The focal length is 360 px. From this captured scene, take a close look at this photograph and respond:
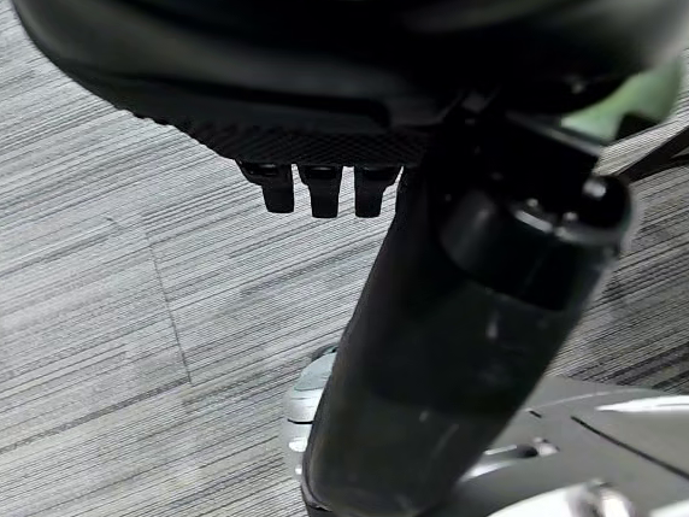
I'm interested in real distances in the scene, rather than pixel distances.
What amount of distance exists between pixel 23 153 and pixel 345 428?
0.856 m

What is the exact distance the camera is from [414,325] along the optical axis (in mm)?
61

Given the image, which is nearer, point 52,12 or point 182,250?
point 52,12

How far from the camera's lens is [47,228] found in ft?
2.069

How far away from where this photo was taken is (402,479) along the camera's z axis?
0.260 feet

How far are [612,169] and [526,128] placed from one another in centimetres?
73.7

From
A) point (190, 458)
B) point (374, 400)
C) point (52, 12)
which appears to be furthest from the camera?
point (190, 458)

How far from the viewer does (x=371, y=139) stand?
0.068 m

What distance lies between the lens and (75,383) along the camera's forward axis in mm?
568

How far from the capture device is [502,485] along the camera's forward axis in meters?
0.086

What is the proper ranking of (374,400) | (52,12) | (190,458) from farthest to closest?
(190,458) → (374,400) → (52,12)

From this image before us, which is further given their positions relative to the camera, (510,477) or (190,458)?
(190,458)

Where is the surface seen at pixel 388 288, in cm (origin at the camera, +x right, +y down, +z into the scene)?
(0.8, 0.5, 6.4)

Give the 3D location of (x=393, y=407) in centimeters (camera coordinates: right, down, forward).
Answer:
(1.0, 2.9, 7.0)

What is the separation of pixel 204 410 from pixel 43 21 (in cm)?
59.5

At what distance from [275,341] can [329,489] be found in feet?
1.632

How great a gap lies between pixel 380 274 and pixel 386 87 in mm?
31

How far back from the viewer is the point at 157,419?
0.552m

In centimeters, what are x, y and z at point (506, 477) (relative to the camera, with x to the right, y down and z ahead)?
(4.0, 5.4, 8.8)

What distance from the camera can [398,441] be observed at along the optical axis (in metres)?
0.074

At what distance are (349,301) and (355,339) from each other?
51.6 cm

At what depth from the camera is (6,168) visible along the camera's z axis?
66.2 centimetres

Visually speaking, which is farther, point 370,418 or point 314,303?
point 314,303
